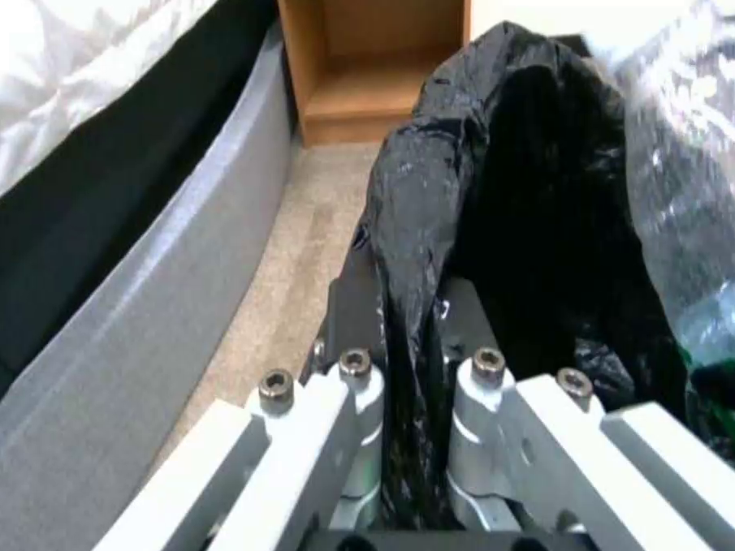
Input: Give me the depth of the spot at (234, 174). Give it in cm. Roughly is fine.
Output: about 65 cm
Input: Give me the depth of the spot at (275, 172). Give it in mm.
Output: about 826 mm
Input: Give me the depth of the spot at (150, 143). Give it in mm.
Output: about 535 mm
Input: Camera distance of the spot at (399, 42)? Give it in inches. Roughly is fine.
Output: about 44 in
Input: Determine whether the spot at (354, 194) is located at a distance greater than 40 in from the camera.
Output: no
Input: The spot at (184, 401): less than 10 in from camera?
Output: no
